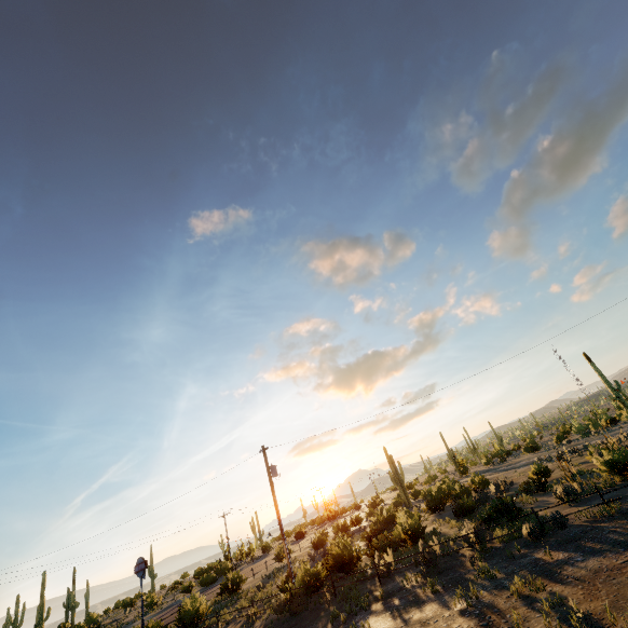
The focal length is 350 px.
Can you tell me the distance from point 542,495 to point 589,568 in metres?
15.0

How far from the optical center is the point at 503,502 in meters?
18.3

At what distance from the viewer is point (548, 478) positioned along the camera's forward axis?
27816 mm

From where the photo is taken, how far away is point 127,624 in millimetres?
38376

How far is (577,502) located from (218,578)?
172 ft

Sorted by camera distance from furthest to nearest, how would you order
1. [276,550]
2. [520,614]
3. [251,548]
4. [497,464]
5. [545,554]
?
[251,548] > [497,464] > [276,550] > [545,554] > [520,614]

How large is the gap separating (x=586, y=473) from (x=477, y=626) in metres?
21.0

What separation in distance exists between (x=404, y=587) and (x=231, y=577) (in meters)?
21.5

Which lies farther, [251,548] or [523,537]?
[251,548]

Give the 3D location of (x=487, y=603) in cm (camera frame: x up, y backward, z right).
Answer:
(-852, -1026, 514)

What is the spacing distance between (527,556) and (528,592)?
3.57 metres

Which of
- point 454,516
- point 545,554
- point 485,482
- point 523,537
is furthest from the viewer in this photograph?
point 485,482

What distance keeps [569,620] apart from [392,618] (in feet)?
20.8

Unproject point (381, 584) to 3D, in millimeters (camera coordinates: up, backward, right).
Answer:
(-12846, -16761, 3288)

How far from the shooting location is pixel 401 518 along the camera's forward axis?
894 inches

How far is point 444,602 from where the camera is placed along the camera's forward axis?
38.6ft

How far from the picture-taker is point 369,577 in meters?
17.1

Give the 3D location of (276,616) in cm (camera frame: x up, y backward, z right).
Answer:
(-1546, -1829, -181)

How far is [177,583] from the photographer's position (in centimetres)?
7526

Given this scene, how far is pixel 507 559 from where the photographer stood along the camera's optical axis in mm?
13404

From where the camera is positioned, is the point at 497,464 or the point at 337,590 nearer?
the point at 337,590

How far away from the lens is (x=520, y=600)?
9.73m
